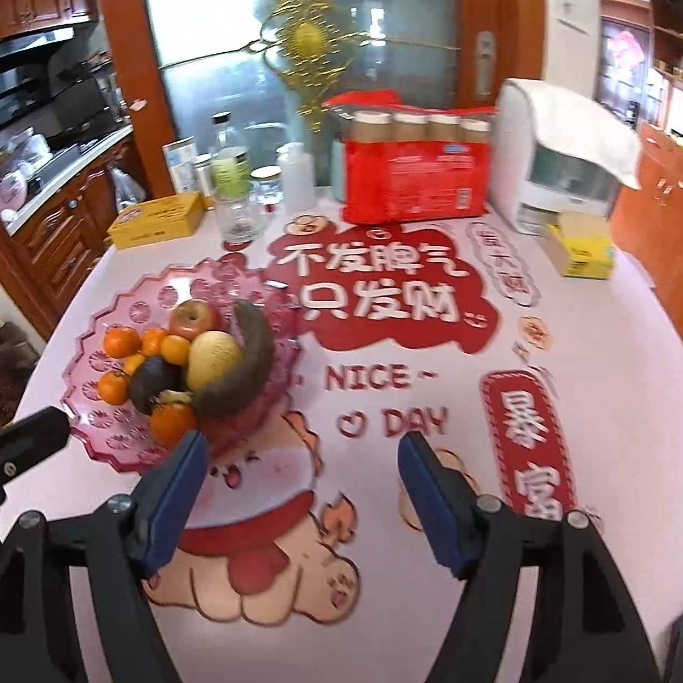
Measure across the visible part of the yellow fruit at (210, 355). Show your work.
Physical span ~ 5.5 cm
Edges: (187, 371), (234, 340)
Apparent span = sqrt((234 - 187)**2 + (371 - 340)**2) = 56 px
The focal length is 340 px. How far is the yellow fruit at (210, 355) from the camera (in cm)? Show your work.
Depth = focal length * physical span / apparent span = 340 * 5.5 / 56 = 33.4 cm
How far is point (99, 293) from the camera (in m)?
0.509
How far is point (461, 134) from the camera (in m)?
0.436
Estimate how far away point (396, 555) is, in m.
0.246
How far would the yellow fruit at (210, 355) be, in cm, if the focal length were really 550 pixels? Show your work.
Depth = focal length * physical span / apparent span = 550 * 5.5 / 56 = 54.0 cm
